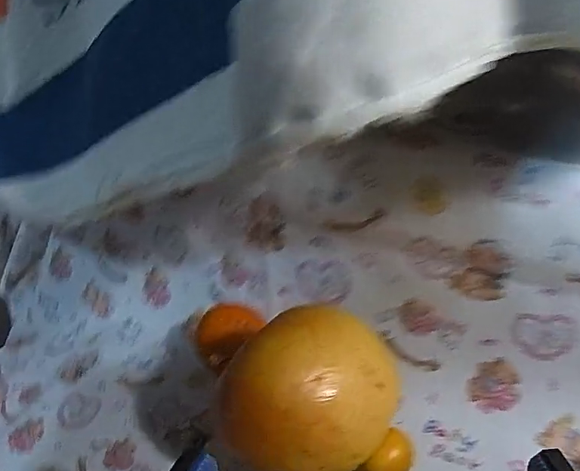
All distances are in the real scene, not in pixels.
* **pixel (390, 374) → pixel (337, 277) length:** 8.8 cm
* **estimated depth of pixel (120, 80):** 23.6 cm
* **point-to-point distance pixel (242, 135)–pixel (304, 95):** 2.7 cm
